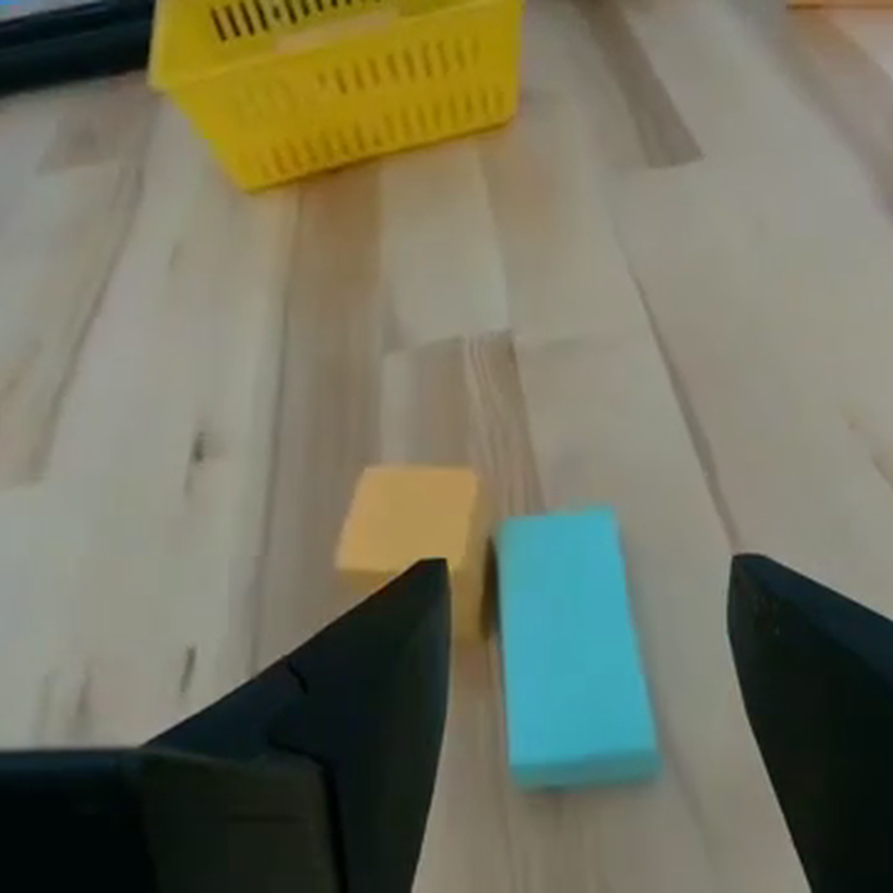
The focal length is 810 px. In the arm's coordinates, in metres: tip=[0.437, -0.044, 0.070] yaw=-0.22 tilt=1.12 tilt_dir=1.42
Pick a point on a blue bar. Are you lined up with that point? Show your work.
Blue bar: at (574, 648)
Where the gripper would land if lowered straight down: (614, 787)
Gap right in the picture ≈ -0.006 m
Gap up in the picture ≈ 0.026 m
Picture right, in the arm's axes = (cos(yaw), sin(yaw)) = (cos(-0.22), sin(-0.22)) = (0.976, -0.218)
Picture up, in the arm's axes = (-sin(yaw), cos(yaw)) = (0.218, 0.976)
Move = gap right * picture right + gap up * picture up = -0.006 * (0.976, -0.218) + 0.026 * (0.218, 0.976) = (0.000, 0.027) m
New position = tip + move = (0.437, -0.044) + (0.000, 0.027) = (0.437, -0.017) m
Distance to move = sqrt(0.000^2 + 0.027^2) = 0.027 m
Lined up (within 0.02 m)? 0.027 >= 0.02, so no
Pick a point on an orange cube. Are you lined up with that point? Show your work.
Orange cube: at (403, 527)
Where the gripper would land if lowered straight down: (614, 787)
Gap right in the picture ≈ -0.042 m
Gap up in the picture ≈ 0.051 m
Picture right, in the arm's axes = (cos(yaw), sin(yaw)) = (cos(-0.22), sin(-0.22)) = (0.976, -0.218)
Picture up, in the arm's axes = (-sin(yaw), cos(yaw)) = (0.218, 0.976)
Move = gap right * picture right + gap up * picture up = -0.042 * (0.976, -0.218) + 0.051 * (0.218, 0.976) = (-0.030, 0.059) m
New position = tip + move = (0.437, -0.044) + (-0.030, 0.059) = (0.407, 0.015) m
Distance to move = sqrt((-0.030)^2 + 0.059^2) = 0.066 m
Lined up (within 0.02 m)? 0.066 >= 0.02, so no
